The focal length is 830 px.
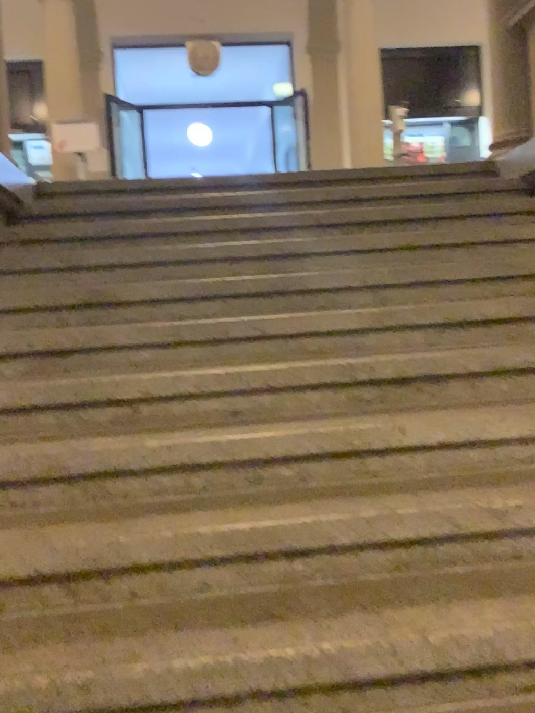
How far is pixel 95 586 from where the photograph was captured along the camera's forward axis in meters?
1.85

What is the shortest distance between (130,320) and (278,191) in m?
1.48

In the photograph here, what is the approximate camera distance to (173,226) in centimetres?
383

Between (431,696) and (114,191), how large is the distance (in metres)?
3.33

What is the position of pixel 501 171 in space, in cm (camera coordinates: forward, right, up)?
(419, 119, 94)

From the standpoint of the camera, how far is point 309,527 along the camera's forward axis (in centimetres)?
192

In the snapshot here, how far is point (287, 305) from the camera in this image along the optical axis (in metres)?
3.07

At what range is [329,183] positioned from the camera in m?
4.27

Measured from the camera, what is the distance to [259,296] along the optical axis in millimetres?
3138

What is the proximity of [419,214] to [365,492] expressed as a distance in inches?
81.1

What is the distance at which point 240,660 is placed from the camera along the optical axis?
5.16ft

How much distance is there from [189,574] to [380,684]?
1.57 feet

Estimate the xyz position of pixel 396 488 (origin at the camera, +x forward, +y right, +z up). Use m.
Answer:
(2.09, 0.32, -0.33)

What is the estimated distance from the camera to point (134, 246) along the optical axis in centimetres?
362

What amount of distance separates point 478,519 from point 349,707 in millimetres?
589

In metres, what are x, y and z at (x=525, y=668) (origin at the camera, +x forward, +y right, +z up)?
(1.66, 0.51, -0.62)

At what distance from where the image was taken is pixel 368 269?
3.26 metres
